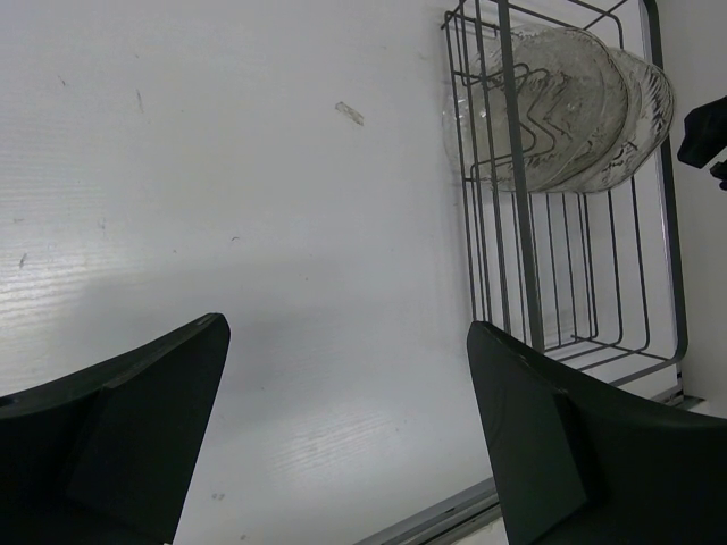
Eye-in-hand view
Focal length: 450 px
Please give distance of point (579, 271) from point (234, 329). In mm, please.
approximately 440 mm

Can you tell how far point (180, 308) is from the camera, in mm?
approximately 323 mm

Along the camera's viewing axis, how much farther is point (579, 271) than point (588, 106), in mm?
approximately 180 mm

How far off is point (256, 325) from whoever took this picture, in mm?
approximately 351 mm

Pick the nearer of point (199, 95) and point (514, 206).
point (199, 95)

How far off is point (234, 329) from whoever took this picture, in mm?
approximately 342 mm

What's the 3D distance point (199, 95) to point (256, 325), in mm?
approximately 180 mm

